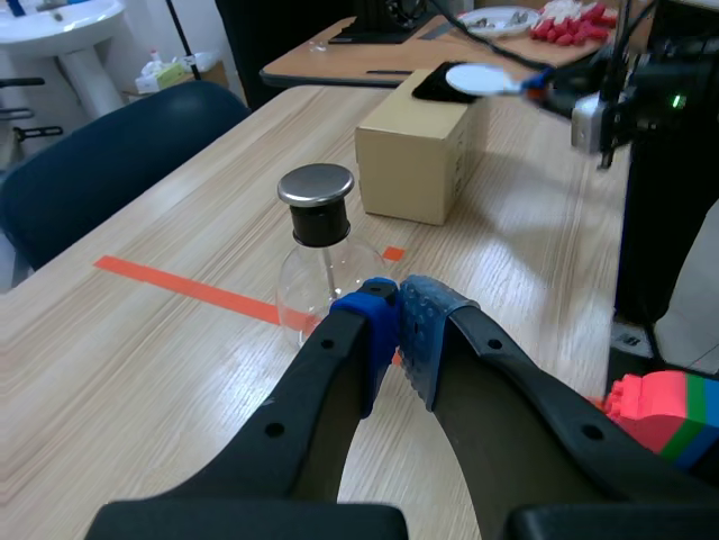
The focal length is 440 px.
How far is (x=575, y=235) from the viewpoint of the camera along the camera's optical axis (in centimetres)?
44.5

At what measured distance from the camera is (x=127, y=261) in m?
0.498

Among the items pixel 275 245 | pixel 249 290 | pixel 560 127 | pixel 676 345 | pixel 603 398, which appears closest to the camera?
pixel 603 398

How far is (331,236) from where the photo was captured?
0.960ft

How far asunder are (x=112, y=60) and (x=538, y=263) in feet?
8.214

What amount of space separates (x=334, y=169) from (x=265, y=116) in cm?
53.0

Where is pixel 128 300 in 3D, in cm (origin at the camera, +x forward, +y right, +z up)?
(44.9, -24.0, -2.2)

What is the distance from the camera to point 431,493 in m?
0.282

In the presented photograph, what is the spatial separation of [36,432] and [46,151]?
409 millimetres

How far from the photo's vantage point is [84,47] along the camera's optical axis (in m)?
1.952

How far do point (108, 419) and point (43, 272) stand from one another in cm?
25.7

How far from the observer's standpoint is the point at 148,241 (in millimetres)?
524

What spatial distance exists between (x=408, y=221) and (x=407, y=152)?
0.278 ft

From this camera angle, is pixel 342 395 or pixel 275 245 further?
pixel 275 245

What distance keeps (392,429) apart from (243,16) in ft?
3.983

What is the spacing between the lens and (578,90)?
37.3 cm

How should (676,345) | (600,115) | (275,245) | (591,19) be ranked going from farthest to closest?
1. (676,345)
2. (591,19)
3. (275,245)
4. (600,115)

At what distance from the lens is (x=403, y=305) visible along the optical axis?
0.328ft

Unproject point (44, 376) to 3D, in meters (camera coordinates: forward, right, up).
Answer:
(0.390, -0.284, -0.086)

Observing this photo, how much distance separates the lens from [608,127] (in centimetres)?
35.3

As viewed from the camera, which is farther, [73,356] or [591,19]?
[591,19]

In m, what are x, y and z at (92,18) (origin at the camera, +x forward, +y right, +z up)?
(1.927, -1.194, 1.152)
